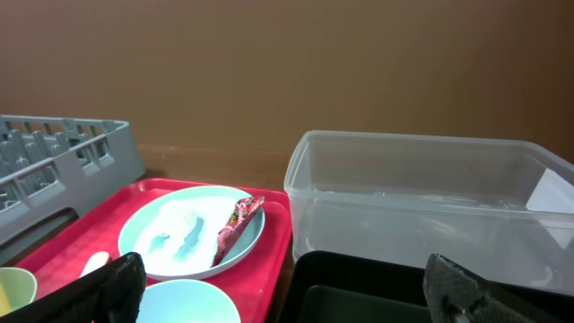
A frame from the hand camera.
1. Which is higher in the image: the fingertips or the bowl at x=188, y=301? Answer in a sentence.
The fingertips are higher in the image.
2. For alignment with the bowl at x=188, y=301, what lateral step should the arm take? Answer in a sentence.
It's 8.7 cm left.
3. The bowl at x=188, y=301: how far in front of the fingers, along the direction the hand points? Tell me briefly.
Around 11.2 cm forward.
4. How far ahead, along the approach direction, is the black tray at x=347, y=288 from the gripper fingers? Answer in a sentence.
That'd be 15.1 cm.
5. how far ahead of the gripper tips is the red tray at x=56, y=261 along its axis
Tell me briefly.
Around 19.6 cm to go.
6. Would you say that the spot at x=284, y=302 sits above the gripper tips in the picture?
No.
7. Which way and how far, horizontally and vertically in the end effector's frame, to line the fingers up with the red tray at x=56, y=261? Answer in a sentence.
Go 28.0 cm left and 18.8 cm down.
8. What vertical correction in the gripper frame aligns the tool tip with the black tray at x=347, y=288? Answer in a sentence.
Move the gripper 17.8 cm down.
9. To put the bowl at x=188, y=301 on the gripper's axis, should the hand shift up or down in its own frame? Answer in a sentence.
You'd move down.
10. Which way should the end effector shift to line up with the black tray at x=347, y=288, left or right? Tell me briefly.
Right!
